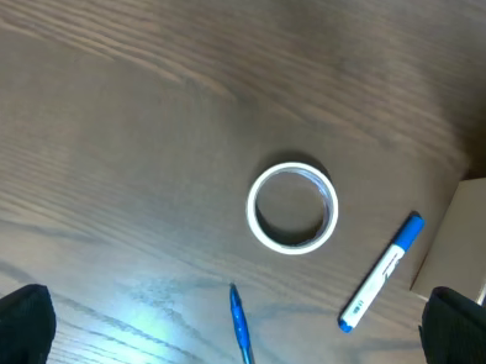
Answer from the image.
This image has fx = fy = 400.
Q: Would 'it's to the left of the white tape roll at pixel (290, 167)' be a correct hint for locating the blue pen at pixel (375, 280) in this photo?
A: No
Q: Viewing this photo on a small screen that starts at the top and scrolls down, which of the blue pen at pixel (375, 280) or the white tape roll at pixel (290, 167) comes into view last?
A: The blue pen
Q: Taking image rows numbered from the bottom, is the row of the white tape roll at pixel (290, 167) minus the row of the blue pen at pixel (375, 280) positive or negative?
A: Positive
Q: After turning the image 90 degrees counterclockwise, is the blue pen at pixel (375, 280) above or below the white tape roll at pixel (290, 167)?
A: Above
